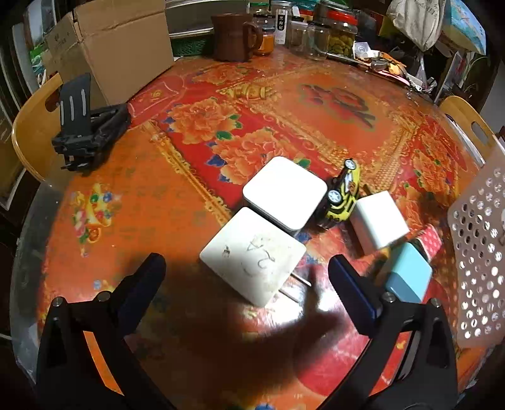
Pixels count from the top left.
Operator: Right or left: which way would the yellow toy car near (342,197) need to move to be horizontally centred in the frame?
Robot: left
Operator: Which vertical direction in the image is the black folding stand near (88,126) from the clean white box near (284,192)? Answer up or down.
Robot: up
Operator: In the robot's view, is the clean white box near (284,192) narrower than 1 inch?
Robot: No.
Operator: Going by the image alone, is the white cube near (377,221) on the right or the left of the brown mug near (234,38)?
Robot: right
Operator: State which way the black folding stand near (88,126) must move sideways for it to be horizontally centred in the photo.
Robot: right
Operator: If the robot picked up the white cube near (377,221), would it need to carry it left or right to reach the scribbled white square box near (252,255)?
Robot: left
